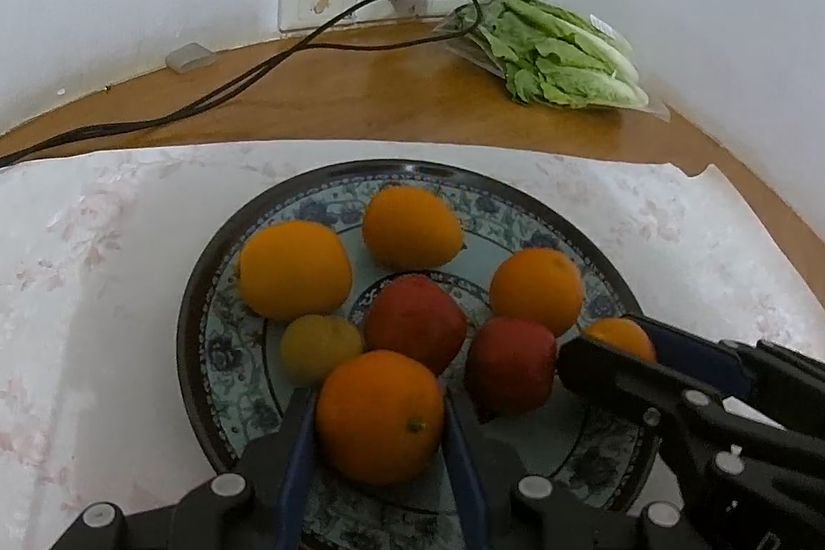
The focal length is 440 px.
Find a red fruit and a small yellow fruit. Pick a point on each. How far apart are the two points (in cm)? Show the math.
Red fruit: at (416, 320), depth: about 12.5 cm
Small yellow fruit: at (317, 343), depth: about 12.2 cm
Offset across the image: about 2.9 cm
Depth offset = 12.5 - 12.2 = 0.3 cm
Straight-line distance = sqrt(offset across the image^2 + depth offset^2) = sqrt(2.9^2 + 0.3^2) = 2.9 cm
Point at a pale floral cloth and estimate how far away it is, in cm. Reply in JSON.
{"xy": [28, 395], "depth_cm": 11.5}
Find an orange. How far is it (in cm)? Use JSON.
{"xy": [380, 404], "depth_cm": 10.2}
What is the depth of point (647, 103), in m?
0.33
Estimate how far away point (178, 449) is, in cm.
11.7
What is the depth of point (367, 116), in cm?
27.2
